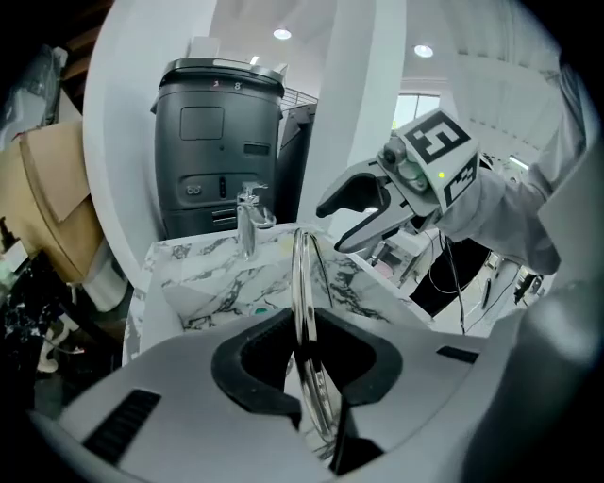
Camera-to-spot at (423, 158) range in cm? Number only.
10
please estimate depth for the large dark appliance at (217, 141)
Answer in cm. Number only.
44
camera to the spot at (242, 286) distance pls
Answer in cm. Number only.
32
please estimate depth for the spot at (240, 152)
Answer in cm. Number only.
51
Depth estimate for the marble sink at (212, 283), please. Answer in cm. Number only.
27
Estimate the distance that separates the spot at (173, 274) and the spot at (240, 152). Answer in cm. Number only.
52
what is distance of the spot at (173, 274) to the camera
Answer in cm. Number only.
24
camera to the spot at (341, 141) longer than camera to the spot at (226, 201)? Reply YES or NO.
NO.
